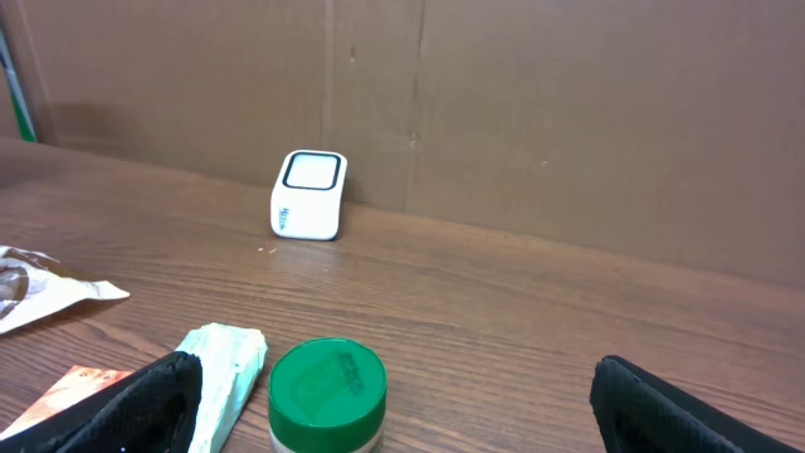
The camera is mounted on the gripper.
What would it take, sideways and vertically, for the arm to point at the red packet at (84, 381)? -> left 0.221 meters, then down 0.146 meters
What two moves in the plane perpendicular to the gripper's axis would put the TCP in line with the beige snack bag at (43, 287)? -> left 0.318 meters, then down 0.129 meters
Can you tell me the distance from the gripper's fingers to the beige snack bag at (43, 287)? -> 0.413 meters
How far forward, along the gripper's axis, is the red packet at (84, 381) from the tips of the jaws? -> 0.138 meters
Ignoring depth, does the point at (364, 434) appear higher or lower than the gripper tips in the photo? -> lower
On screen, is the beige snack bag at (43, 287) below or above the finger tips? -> above
